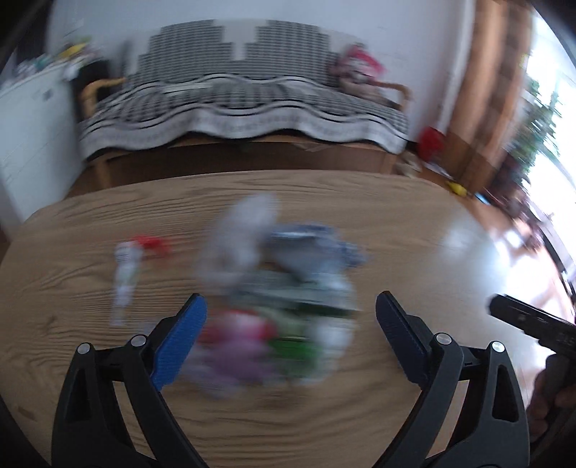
Prompt: Which sits further from the lens, the point at column 269, row 109 or the point at column 108, row 253? Reply in plain English.
Response: As for the point at column 108, row 253 and the point at column 269, row 109, the farther away is the point at column 269, row 109.

Prompt: Which sits further from the lens, the point at column 303, row 341 or the point at column 124, row 282? Reply in plain English.
Response: As for the point at column 124, row 282 and the point at column 303, row 341, the farther away is the point at column 124, row 282.

Prompt: Which sits further from the lens, the point at column 410, row 282 or the point at column 281, row 356? Reply in plain English.
Response: As for the point at column 281, row 356 and the point at column 410, row 282, the farther away is the point at column 410, row 282.

Prompt: Looking at this photo, what's the depth of the point at column 208, row 344? Reply in plain English.
Response: The depth of the point at column 208, row 344 is 162 millimeters.

Prompt: What distance separates the point at column 208, row 344 from the point at column 281, row 356? Reply in plain English.
Response: The actual distance between the point at column 208, row 344 and the point at column 281, row 356 is close to 63 millimeters.

Prompt: Work out how far the point at column 303, row 341 is from the point at column 124, row 282. Reply in plain English.
Response: A straight line from the point at column 303, row 341 to the point at column 124, row 282 would be 219 millimeters long.

